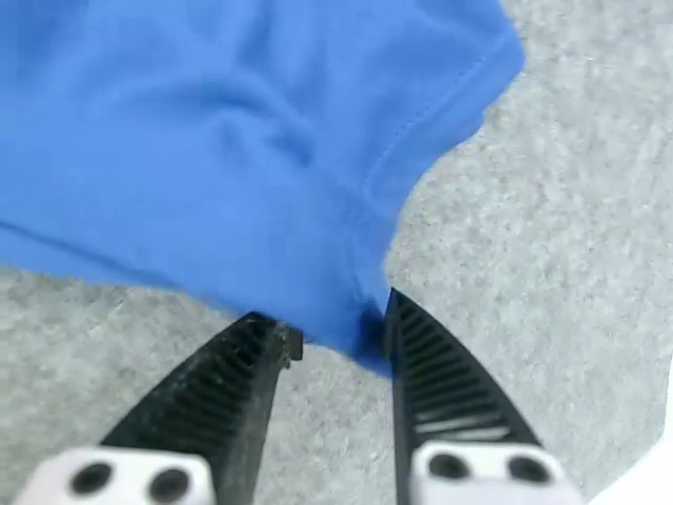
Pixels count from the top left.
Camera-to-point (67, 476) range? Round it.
~7 centimeters.
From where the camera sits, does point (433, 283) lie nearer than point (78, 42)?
No.
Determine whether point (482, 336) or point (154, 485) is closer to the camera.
Point (154, 485).
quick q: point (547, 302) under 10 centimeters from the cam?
No.
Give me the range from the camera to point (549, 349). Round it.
~30 centimeters.
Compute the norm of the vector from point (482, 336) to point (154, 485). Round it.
~22 centimeters.
